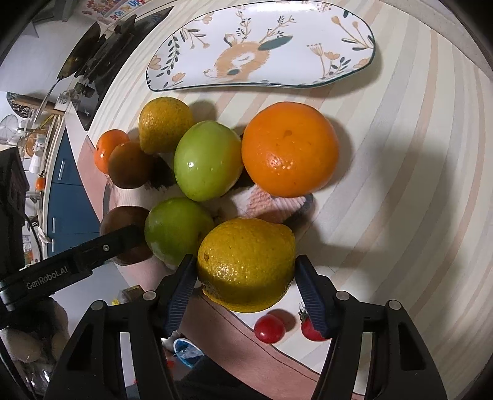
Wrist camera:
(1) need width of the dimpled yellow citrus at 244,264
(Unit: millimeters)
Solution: 54 mm
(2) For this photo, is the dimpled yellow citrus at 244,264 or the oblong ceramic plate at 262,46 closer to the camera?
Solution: the dimpled yellow citrus
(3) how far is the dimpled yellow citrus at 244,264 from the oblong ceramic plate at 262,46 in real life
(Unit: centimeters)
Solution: 21.1 cm
